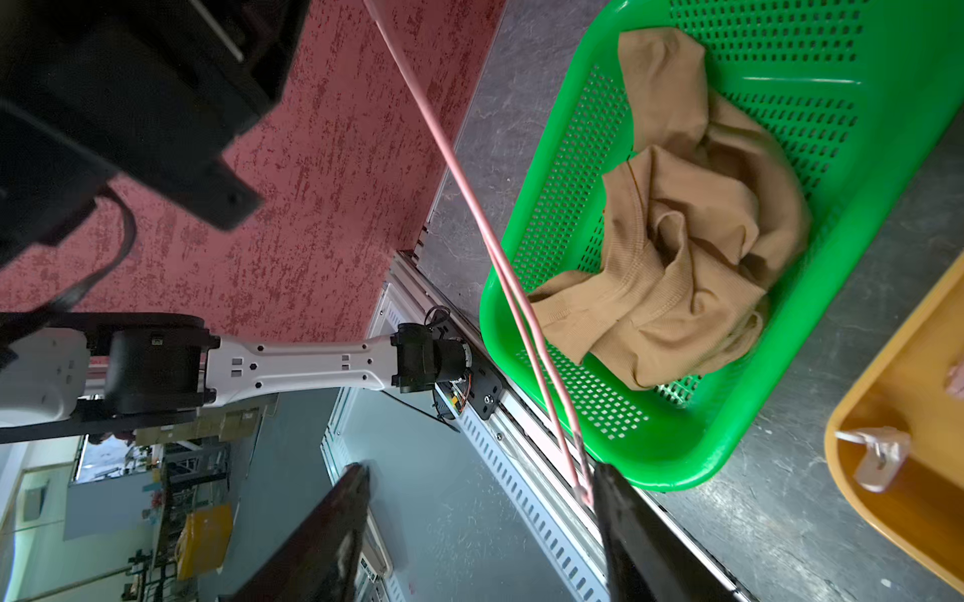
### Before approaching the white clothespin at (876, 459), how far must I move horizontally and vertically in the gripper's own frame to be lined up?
25.6 cm to the right and 9.7 cm down

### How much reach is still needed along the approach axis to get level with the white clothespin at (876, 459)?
~8.9 cm

